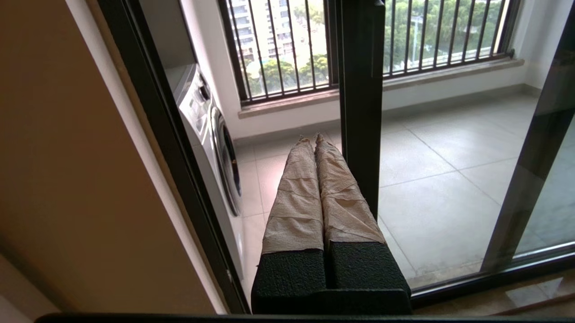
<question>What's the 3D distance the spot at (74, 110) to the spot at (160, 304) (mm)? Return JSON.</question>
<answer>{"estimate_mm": 431}</answer>
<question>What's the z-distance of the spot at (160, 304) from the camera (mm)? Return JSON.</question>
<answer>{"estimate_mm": 591}</answer>
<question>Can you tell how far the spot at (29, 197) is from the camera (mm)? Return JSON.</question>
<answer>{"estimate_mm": 385}</answer>
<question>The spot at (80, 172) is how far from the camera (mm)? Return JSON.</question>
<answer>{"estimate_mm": 388}</answer>
